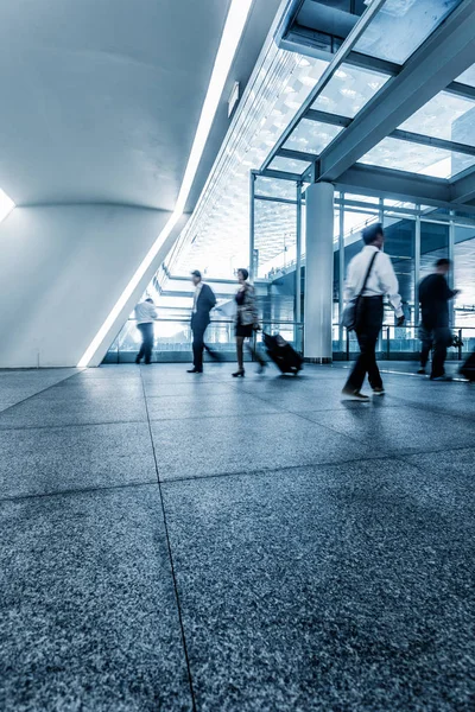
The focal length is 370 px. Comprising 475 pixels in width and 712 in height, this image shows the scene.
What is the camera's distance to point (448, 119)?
7719mm

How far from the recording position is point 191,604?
2.85 ft

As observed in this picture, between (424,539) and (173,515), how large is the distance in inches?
33.0

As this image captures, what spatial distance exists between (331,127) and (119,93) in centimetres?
640

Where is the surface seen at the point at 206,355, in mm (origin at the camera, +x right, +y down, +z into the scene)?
(-1032, -19, 12219)

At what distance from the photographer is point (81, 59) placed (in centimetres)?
337

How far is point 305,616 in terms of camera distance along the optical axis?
2.72 ft

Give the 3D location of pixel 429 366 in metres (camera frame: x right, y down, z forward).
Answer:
(5.92, 0.31, 11.50)

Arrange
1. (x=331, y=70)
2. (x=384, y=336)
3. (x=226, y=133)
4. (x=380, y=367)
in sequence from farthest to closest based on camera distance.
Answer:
(x=384, y=336) > (x=380, y=367) > (x=331, y=70) > (x=226, y=133)

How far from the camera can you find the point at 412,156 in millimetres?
9406

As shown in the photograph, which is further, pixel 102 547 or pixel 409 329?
pixel 409 329

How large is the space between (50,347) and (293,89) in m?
7.65

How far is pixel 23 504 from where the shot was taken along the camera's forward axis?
4.68ft

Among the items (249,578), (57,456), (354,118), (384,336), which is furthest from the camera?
(384,336)

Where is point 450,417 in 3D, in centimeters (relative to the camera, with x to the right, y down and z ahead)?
(184, 53, 322)

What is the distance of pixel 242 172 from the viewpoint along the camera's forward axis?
1277cm

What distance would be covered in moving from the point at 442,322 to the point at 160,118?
5.32 meters

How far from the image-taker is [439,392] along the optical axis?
4.93 m

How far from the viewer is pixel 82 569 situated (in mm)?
1015

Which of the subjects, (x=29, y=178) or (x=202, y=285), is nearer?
(x=29, y=178)

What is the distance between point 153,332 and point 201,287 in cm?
403

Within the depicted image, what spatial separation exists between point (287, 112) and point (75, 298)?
6544 mm

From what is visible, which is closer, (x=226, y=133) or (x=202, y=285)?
(x=226, y=133)
